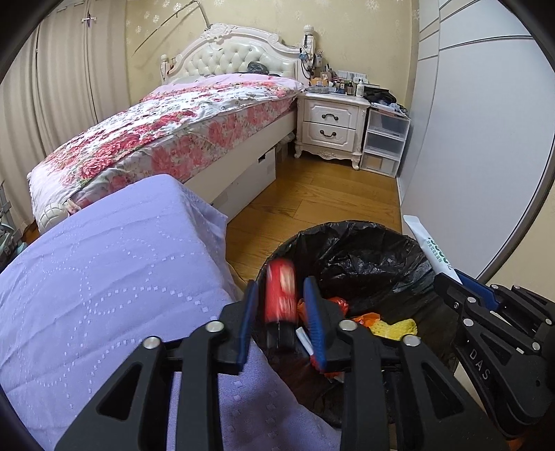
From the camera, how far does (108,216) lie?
8.46 inches

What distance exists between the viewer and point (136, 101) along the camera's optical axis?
6.831 feet

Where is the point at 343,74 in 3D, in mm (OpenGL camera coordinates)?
(552, 1387, -1415)

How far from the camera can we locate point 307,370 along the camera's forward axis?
21.8 centimetres

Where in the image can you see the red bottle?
[280, 298]

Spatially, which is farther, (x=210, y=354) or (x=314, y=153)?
(x=314, y=153)

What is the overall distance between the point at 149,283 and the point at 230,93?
44.72 inches

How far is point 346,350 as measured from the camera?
6.6 centimetres

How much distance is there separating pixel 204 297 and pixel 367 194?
1.402 m

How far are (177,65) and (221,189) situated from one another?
7.136 ft

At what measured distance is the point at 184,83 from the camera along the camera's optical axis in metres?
1.613

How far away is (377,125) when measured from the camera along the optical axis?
1333mm

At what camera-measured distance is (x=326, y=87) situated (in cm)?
137.1

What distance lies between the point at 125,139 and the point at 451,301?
2.477 feet

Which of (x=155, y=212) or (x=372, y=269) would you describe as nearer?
(x=155, y=212)

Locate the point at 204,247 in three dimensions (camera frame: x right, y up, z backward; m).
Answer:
(-0.070, -0.013, -0.185)

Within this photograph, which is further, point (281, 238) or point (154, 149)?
point (281, 238)

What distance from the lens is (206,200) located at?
0.840 m
